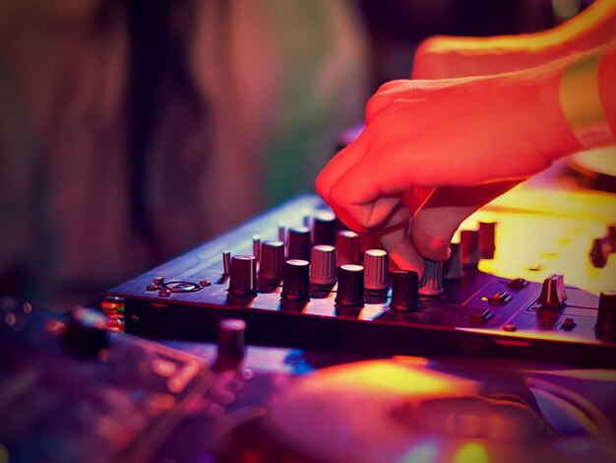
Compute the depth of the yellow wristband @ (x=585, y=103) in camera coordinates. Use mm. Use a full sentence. The yellow wristband @ (x=585, y=103) lies at roughly 826 mm from the camera.
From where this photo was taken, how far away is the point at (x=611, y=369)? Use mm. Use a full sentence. In camera coordinates, the point at (x=611, y=369) has a depth of 844 mm.
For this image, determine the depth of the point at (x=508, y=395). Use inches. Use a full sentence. The range from the camera to the point at (x=508, y=395) is 31.4 in.
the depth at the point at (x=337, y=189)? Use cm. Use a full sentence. In camera coordinates, the point at (x=337, y=189) has a depth of 93.9 cm.
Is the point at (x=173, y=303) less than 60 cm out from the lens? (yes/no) no
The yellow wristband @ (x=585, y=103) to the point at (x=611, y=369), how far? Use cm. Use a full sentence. The direct distance between the yellow wristband @ (x=585, y=103) and the point at (x=611, y=369) works out to 17.3 cm.
